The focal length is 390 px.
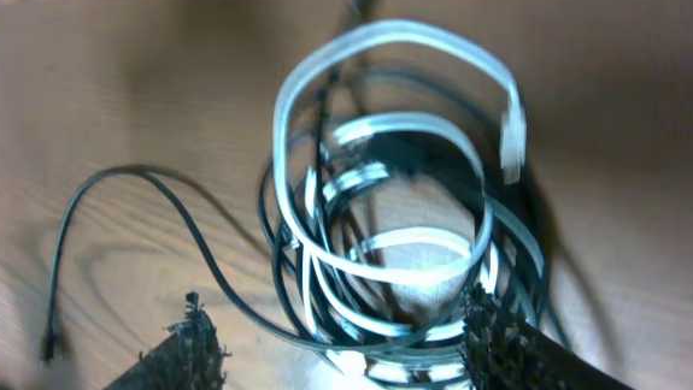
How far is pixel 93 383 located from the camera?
1.010ft

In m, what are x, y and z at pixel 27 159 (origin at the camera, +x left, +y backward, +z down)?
(0.295, -0.345, -0.033)

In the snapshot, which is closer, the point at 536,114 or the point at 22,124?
the point at 536,114

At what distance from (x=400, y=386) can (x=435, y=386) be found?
1.7cm

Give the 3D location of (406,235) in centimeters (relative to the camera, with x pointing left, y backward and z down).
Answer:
(-2.8, -18.4, 1.9)

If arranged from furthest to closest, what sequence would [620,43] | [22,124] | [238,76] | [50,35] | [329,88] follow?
[22,124], [50,35], [238,76], [329,88], [620,43]

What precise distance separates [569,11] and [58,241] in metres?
0.391

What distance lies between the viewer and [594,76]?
15.0cm

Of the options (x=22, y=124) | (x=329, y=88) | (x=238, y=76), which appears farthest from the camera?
(x=22, y=124)

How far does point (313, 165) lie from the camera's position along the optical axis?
0.667ft

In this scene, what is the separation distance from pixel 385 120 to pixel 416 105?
0.054ft

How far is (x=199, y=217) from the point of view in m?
0.245

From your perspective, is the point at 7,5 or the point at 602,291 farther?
the point at 7,5

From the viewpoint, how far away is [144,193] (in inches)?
10.61

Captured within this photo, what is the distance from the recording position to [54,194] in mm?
324

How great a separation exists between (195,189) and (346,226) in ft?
0.359

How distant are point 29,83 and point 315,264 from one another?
0.334m

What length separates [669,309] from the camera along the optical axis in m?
0.142

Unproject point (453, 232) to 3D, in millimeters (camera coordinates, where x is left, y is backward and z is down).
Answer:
(-47, -174, 17)

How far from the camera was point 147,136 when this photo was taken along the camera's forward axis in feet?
0.873

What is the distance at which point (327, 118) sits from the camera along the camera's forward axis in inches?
7.93

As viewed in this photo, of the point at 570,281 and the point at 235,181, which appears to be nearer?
the point at 570,281

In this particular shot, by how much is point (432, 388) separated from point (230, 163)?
162mm
